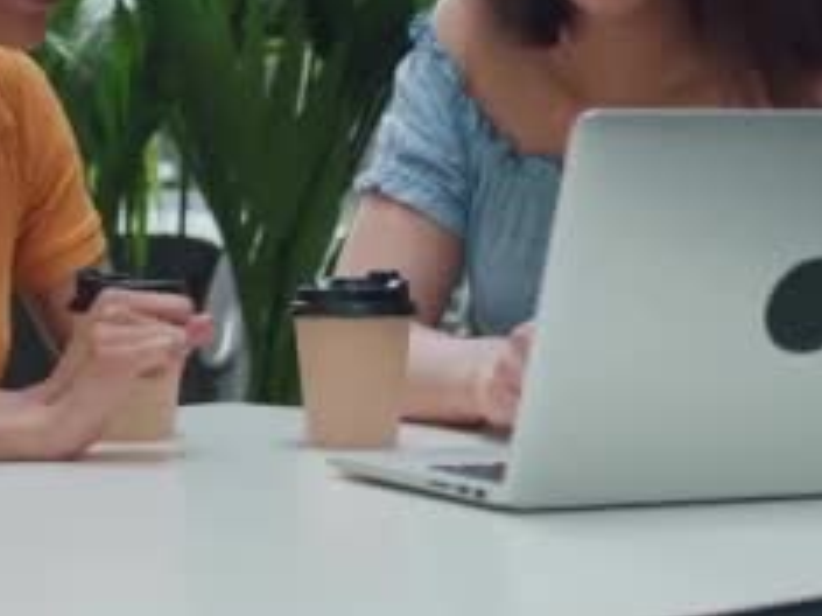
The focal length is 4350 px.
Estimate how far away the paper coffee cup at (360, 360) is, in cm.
291.8
